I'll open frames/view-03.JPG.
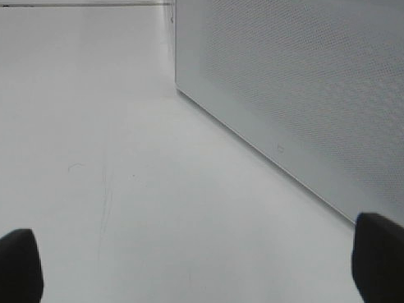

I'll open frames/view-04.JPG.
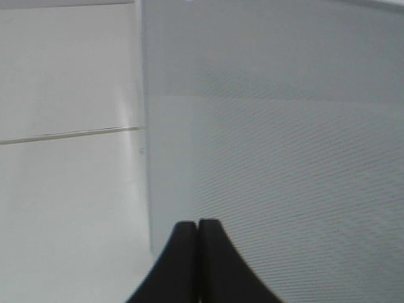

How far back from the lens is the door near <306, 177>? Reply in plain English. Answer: It's about 8.3 in away.
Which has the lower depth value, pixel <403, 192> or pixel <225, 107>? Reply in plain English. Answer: Pixel <403, 192> is the nearer one.
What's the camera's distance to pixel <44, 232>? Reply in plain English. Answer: About 15.8 in.
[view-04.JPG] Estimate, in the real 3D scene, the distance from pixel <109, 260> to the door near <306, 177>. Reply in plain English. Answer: Straight line: 9.0 in.
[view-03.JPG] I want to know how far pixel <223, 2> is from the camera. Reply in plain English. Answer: I'd estimate 15.5 in.
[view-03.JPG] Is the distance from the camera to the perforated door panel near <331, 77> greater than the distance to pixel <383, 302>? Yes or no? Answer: yes
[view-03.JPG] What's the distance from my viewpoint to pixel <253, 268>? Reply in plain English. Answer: I'd say 15.0 in.
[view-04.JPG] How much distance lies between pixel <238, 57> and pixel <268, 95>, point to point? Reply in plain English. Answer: Somewhere around 1.0 in.
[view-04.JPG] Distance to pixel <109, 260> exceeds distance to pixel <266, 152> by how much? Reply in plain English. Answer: By about 5.9 in.
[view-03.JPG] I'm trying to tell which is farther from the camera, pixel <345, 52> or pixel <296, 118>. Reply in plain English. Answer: pixel <296, 118>
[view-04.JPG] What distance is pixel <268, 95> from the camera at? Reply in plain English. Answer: About 8.2 in from the camera.
